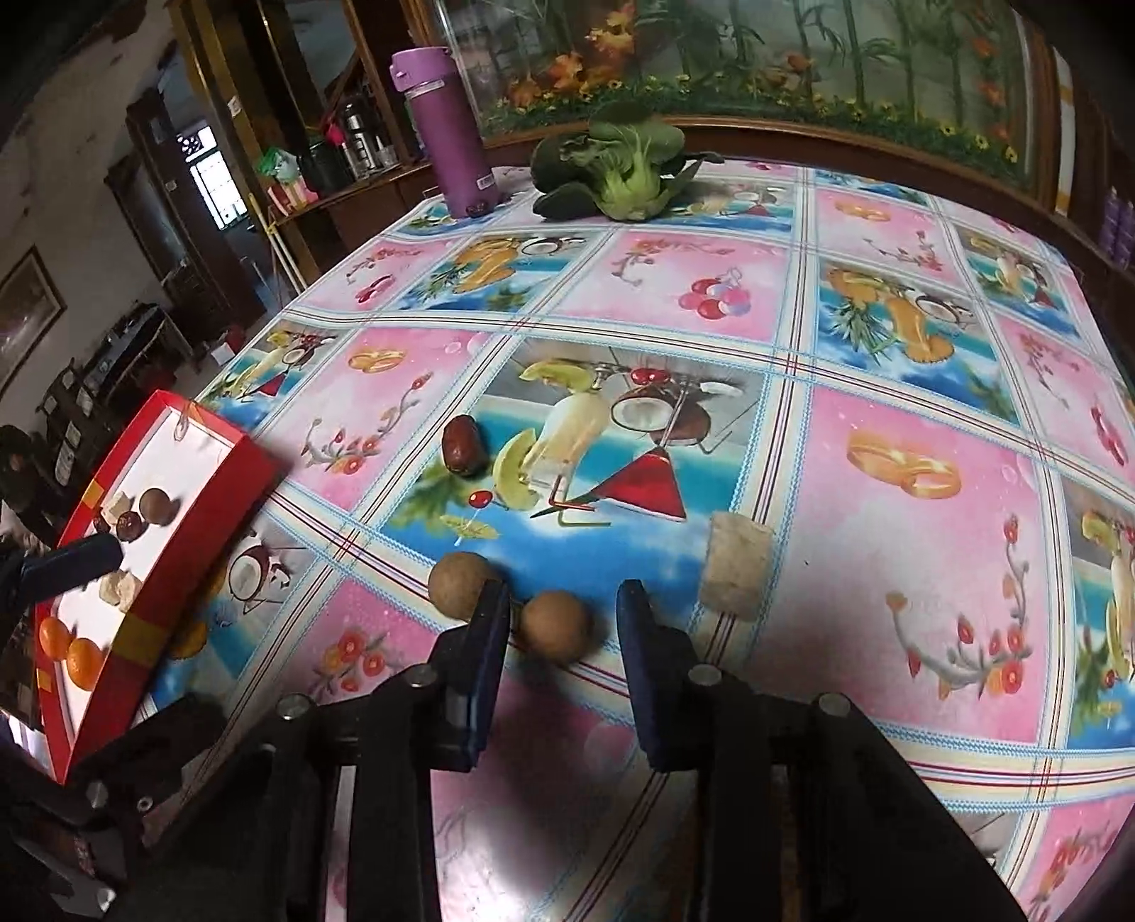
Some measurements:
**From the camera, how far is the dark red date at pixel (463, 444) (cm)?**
About 16.6cm from the camera.

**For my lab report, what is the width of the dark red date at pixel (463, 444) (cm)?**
Close to 1.7cm.

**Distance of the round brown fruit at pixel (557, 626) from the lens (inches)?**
Around 4.4in.

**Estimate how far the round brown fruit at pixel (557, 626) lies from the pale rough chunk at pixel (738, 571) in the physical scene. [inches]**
Approximately 1.9in.

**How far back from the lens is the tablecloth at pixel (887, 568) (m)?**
About 0.110m.

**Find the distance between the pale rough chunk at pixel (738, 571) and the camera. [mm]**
Close to 102mm.

